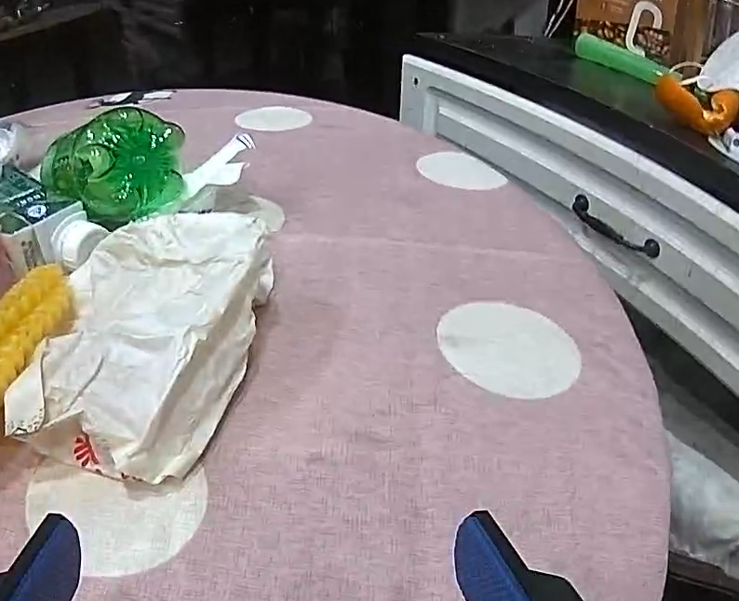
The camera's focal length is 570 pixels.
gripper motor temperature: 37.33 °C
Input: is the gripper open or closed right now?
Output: open
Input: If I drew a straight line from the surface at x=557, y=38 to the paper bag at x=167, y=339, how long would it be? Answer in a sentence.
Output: They're about 91.4 centimetres apart.
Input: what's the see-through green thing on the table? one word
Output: bottle
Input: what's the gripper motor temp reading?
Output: 37.33 °C
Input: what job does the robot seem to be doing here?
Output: clearing trash off a table
